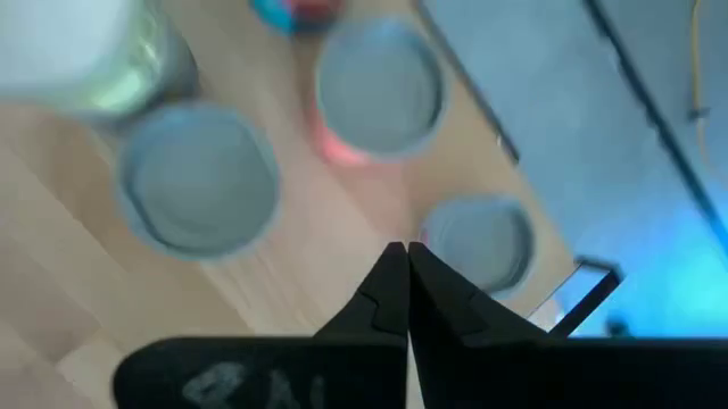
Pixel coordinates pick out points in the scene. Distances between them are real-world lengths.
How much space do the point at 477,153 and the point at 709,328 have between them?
2.17m

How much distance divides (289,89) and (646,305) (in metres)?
1.92

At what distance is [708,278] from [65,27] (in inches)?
90.64

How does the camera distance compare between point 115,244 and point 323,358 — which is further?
point 115,244

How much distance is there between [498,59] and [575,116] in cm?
39.3

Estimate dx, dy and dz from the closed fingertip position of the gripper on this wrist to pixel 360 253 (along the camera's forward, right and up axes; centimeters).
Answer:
(12.0, -1.2, -1.2)

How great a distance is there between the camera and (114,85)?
12.0 centimetres

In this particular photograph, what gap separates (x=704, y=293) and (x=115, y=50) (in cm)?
228.9

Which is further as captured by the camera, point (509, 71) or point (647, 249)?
point (647, 249)

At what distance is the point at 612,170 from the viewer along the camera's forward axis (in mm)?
1498

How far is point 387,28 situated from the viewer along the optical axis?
169mm

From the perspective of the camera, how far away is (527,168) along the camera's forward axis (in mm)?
1393

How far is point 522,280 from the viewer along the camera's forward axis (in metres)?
0.22

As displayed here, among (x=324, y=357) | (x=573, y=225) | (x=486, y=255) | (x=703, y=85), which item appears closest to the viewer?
(x=324, y=357)

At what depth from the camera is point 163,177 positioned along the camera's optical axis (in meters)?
0.15

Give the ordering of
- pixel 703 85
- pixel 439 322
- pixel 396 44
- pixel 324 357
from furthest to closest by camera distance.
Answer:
1. pixel 703 85
2. pixel 396 44
3. pixel 439 322
4. pixel 324 357

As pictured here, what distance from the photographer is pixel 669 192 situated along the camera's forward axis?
5.186ft

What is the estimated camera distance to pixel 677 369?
35 millimetres

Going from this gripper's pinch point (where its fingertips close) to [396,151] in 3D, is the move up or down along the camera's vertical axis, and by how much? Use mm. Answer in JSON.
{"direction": "up", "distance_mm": 43}

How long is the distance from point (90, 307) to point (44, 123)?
161mm

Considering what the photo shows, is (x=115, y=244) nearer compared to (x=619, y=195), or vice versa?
(x=115, y=244)

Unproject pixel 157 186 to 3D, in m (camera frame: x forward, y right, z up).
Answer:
(0.147, -0.082, 0.007)

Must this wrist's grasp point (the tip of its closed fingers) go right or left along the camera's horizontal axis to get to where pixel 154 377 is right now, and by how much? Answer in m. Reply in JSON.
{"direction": "left", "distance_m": 0.030}

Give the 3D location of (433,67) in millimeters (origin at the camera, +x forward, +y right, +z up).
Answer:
(176, 34, 65)

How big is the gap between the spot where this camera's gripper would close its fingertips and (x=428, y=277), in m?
0.03

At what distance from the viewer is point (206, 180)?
154 millimetres

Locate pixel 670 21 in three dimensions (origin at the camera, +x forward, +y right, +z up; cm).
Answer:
(153.9, 128.8, 76.6)
